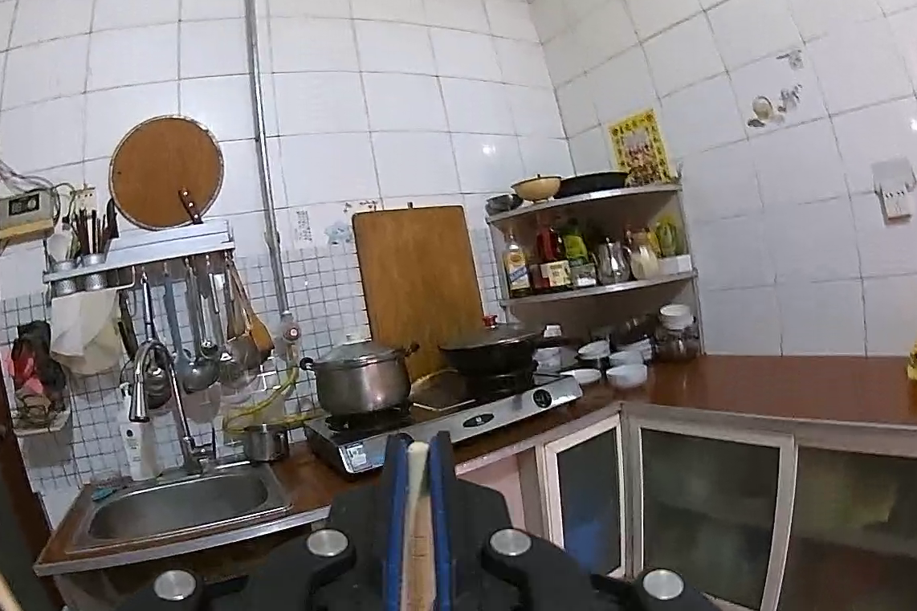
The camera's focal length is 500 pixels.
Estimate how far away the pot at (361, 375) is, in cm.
125.4
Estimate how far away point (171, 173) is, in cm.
133.8
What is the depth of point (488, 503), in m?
0.097
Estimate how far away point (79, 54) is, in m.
1.201
